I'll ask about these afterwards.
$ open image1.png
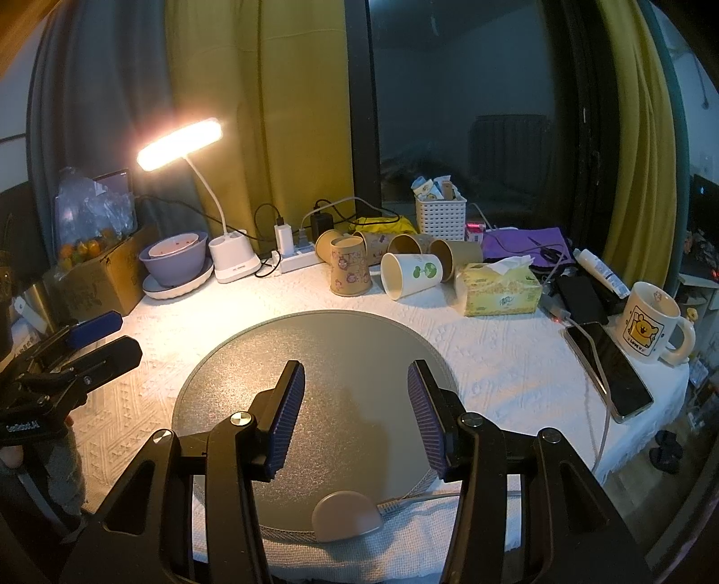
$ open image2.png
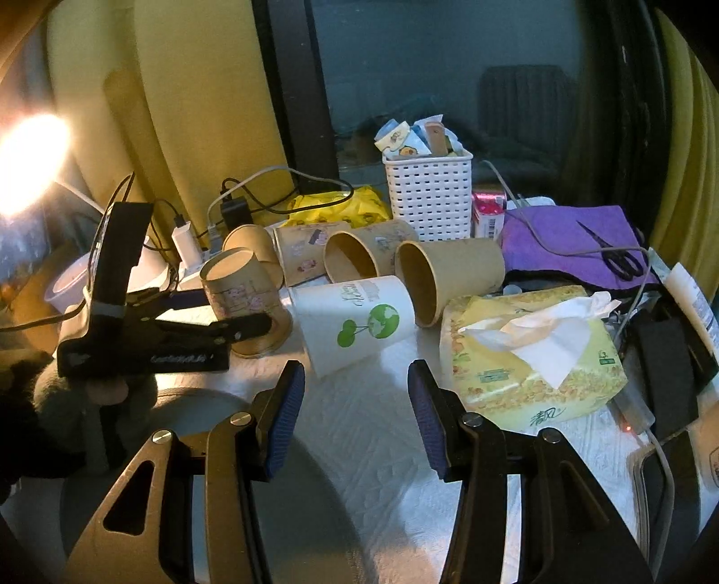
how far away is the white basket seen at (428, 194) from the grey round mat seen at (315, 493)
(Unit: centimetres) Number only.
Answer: 29.9
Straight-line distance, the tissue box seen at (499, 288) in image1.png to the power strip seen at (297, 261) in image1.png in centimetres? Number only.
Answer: 38.6
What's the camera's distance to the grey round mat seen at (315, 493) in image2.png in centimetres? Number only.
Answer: 13.8
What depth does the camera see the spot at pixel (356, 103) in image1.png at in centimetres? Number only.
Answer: 51.8
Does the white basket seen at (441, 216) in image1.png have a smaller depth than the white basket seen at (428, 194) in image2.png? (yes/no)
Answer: No.
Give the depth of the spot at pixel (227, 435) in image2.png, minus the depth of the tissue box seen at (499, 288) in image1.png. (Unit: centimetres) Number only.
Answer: -28.0
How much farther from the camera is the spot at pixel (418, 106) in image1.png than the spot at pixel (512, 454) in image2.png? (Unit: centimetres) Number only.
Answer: 51.5
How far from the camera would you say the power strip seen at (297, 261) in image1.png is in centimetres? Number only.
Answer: 55.7
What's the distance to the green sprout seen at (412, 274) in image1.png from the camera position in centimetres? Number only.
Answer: 40.3
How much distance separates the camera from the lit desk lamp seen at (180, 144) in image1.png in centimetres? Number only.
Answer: 33.3
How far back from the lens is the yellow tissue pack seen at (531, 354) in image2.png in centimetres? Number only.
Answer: 10.9
